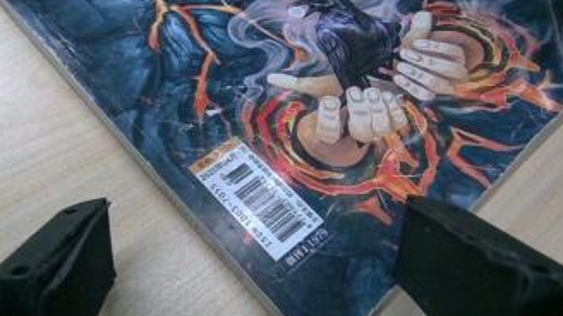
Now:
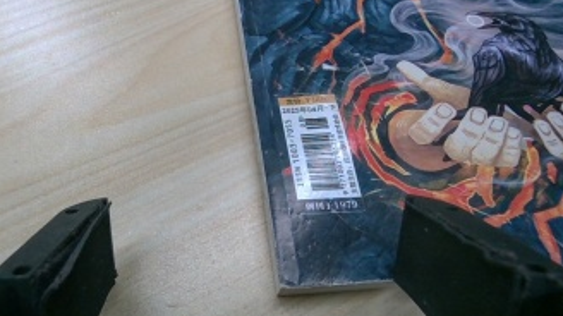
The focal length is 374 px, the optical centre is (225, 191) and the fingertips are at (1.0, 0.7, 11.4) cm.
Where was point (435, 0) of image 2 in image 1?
[255, 7]
